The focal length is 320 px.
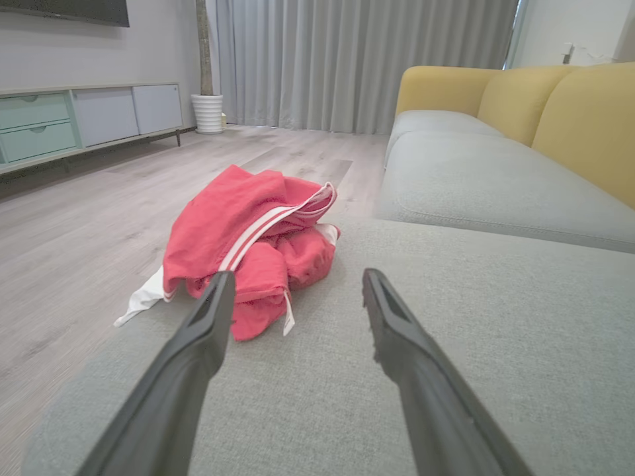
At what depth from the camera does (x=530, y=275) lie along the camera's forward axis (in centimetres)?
37.7

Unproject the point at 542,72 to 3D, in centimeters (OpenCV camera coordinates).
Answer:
(108.5, -80.0, 161.8)

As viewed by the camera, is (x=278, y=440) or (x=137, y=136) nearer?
(x=278, y=440)

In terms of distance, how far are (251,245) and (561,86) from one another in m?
1.596

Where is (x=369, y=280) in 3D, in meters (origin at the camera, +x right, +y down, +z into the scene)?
(0.016, 0.013, 0.102)

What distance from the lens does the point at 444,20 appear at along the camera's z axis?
3.253m

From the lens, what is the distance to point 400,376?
7.8 cm

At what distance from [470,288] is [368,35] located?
12.388 feet

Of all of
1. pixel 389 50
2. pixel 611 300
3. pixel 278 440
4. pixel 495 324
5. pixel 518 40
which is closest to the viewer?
pixel 278 440

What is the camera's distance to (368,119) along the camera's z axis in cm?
376.4

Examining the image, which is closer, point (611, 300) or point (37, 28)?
point (611, 300)

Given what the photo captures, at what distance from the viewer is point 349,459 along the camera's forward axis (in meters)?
0.196

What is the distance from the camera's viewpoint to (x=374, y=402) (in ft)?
0.748

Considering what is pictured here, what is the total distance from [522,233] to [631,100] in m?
0.645

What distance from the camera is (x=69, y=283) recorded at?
0.939 m

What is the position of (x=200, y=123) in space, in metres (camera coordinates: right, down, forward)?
(-1.219, -1.191, 3.342)

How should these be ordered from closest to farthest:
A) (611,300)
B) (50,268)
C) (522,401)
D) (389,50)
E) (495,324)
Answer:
(522,401) < (495,324) < (611,300) < (50,268) < (389,50)

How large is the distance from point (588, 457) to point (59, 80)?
276.8 centimetres

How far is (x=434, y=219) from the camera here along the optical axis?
2.203ft

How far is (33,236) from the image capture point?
3.897ft

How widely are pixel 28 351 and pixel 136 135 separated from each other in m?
1.933

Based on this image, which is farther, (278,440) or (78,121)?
(78,121)

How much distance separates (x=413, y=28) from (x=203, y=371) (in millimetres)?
4012
